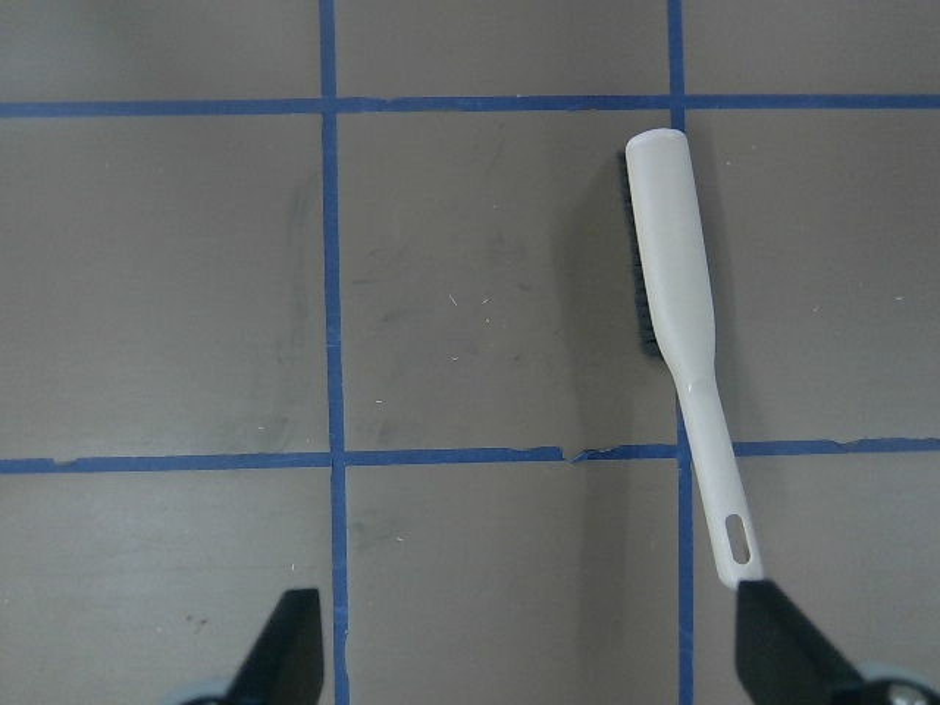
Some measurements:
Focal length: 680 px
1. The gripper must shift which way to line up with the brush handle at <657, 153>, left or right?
right
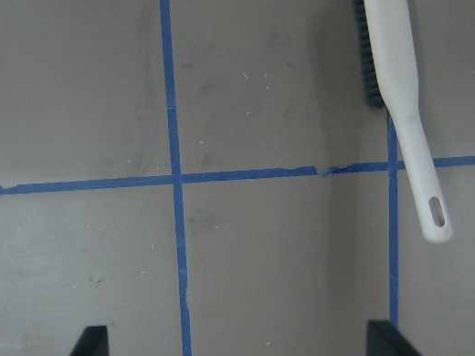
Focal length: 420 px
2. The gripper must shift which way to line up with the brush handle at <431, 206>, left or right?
right
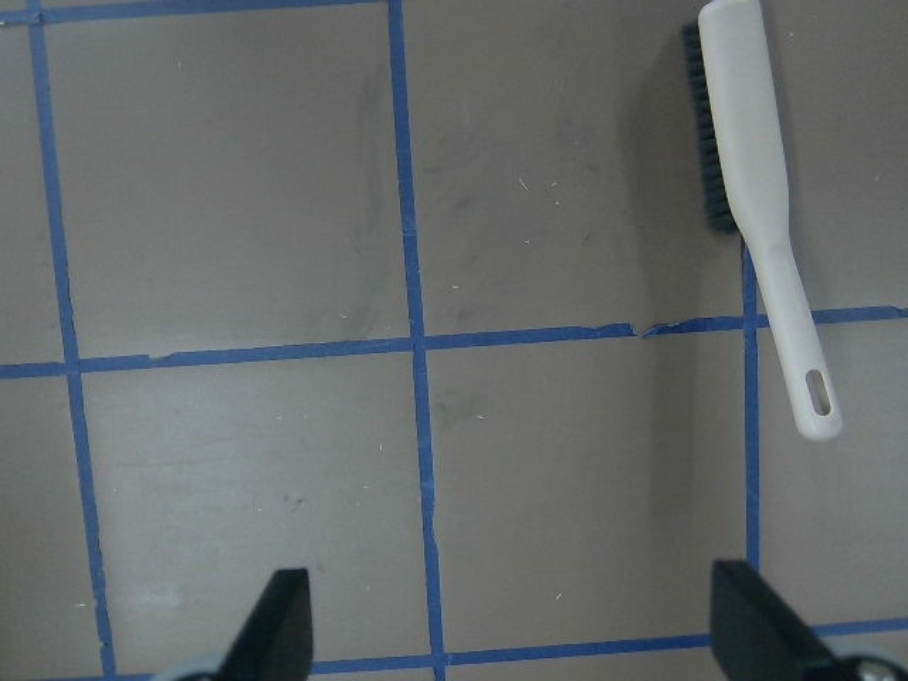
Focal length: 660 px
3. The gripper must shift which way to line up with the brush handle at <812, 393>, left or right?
right
